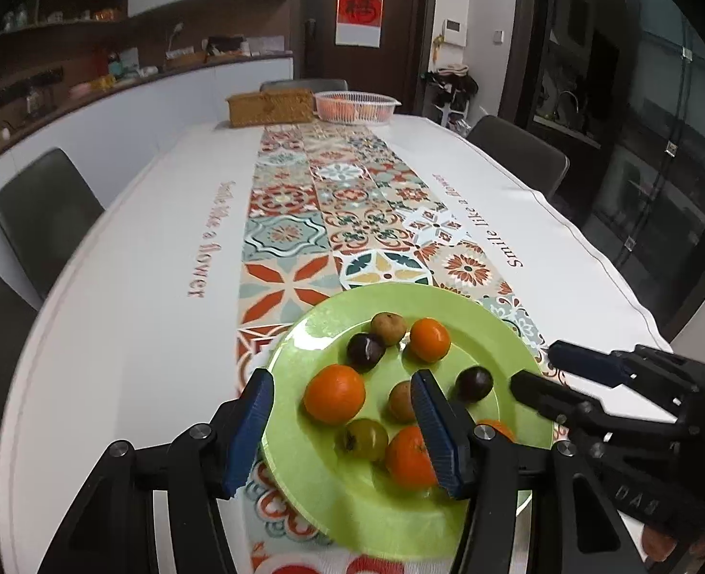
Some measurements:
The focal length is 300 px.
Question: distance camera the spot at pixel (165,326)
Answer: Depth: 0.235 m.

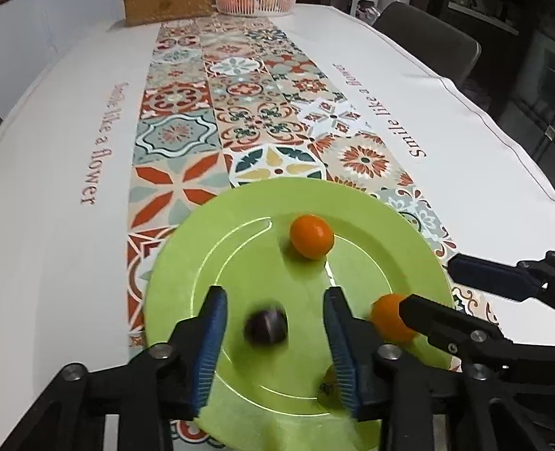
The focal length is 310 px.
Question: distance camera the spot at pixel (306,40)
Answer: Depth: 0.578 m.

